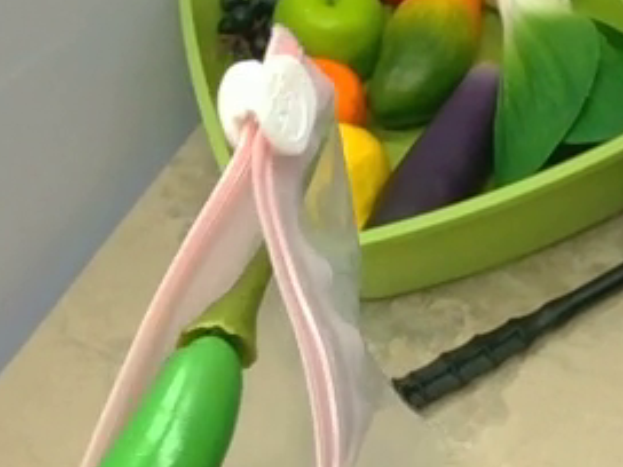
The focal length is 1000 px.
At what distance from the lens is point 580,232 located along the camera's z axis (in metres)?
0.56

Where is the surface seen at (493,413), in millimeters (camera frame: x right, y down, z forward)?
(94, 93, 508)

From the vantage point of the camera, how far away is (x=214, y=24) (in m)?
0.73

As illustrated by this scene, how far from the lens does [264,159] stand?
0.507 ft

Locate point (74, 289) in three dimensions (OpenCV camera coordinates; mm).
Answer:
(-157, 38, 662)

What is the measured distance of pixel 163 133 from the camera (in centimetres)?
74.8

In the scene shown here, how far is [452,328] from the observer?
550mm

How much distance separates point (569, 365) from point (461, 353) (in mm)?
56

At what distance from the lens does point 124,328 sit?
624mm

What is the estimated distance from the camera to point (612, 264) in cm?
54.7

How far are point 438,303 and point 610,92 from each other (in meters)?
0.15

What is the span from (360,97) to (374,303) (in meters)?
0.14

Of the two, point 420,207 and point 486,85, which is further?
point 486,85

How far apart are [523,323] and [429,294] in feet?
0.21

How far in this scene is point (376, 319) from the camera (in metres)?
0.57

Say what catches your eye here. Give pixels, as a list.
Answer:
- zipper (317,303)
